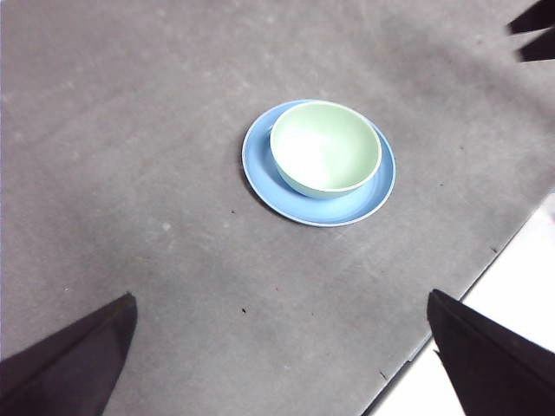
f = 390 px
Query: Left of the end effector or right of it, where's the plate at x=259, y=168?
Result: left
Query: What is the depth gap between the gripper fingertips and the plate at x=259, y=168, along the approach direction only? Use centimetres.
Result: 38.9 centimetres
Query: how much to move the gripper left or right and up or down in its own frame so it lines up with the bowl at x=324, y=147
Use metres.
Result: 0.056 metres to the right, 0.041 metres down
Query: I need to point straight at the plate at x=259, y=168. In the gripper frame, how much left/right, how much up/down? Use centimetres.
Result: 3.3 centimetres to the left, 5.8 centimetres down
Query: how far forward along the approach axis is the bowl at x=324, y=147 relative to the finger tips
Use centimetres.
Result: 43.8 centimetres
